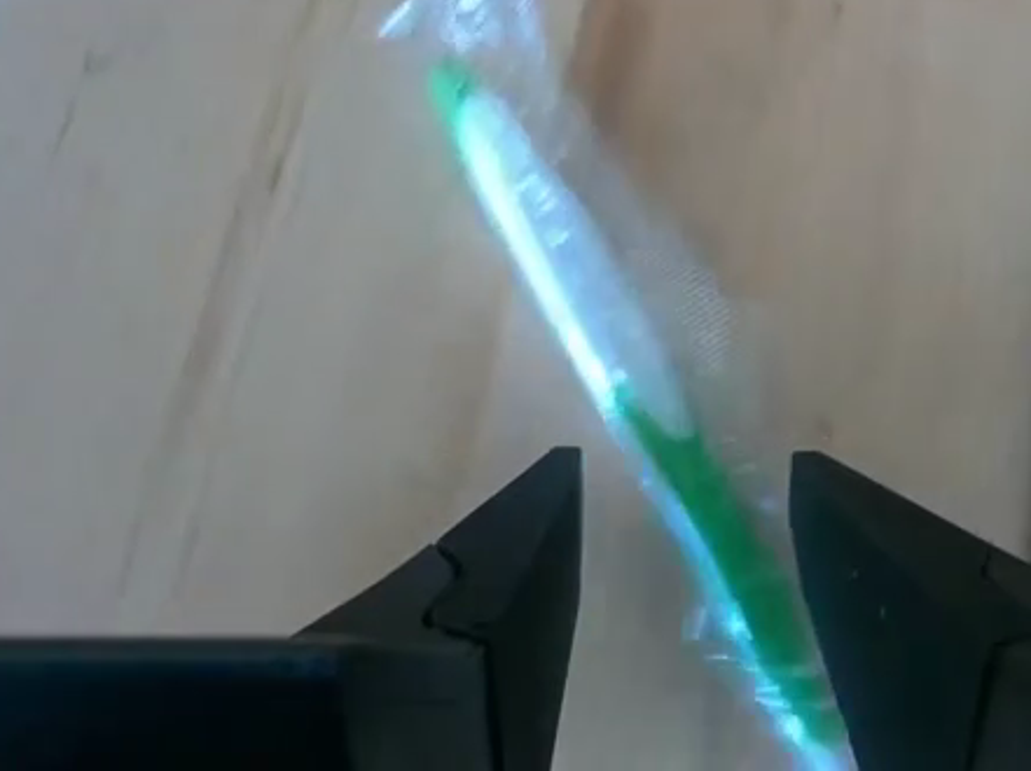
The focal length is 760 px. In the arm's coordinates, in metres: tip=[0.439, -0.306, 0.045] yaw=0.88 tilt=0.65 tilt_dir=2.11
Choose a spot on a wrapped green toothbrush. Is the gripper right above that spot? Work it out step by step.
Wrapped green toothbrush: pixel (604, 386)
Where the gripper would land: (680, 489)
Error right in the image ≈ -0.011 m
Error up in the image ≈ 0.014 m
Image right, in the arm's axes = (cos(yaw), sin(yaw)) = (cos(0.88), sin(0.88)) = (0.637, 0.771)
Image up, in the arm's axes = (-sin(yaw), cos(yaw)) = (-0.771, 0.637)
Move = error right × image right + error up × image up = -0.011 × (0.637, 0.771) + 0.014 × (-0.771, 0.637) = (-0.018, 0.000) m
Target = tip + move = (0.439, -0.306) + (-0.018, 0.000) = (0.421, -0.306) m
Distance to move = √((-0.018)² + 0.000²) = 0.018 m
Lined up (within 0.02 m)? 0.018 < 0.02, so yes
